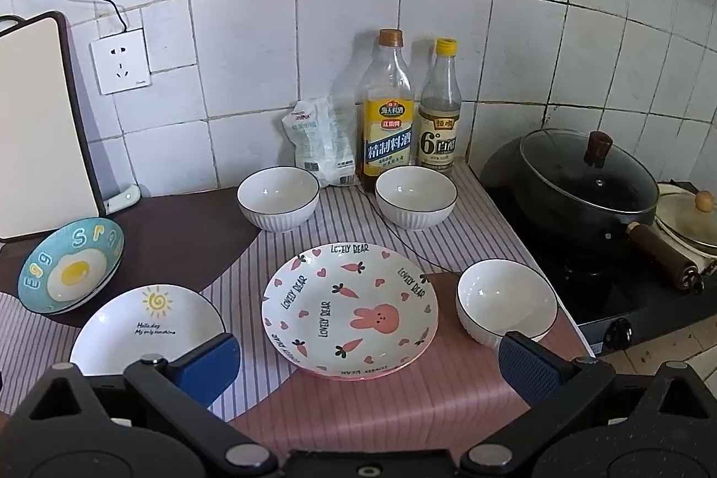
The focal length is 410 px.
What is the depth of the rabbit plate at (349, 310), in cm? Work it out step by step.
True span ≈ 19.8 cm
Edges: (260, 311), (438, 311)
Span in the image = 438 − 260 = 178 px
Depth = focal length × true span / span in the image = 410 × 19.8 / 178 = 45.6 cm
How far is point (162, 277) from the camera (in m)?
0.502
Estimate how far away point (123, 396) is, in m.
0.076
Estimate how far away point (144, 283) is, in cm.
49.4
